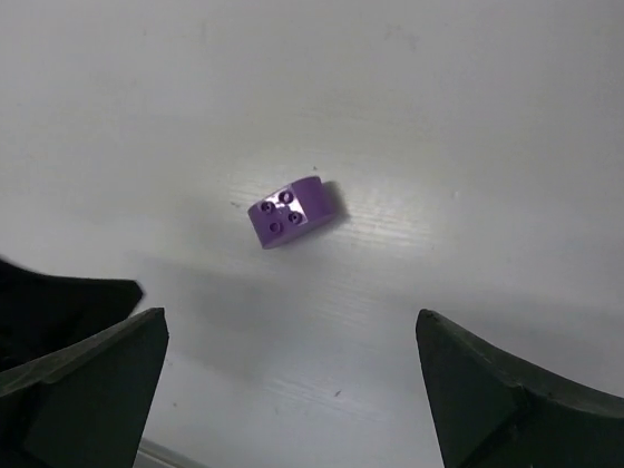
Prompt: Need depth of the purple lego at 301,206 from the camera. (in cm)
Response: The depth is 31 cm.

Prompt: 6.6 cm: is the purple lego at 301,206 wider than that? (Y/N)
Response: N.

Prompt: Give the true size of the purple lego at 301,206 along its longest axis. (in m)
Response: Roughly 0.06 m.

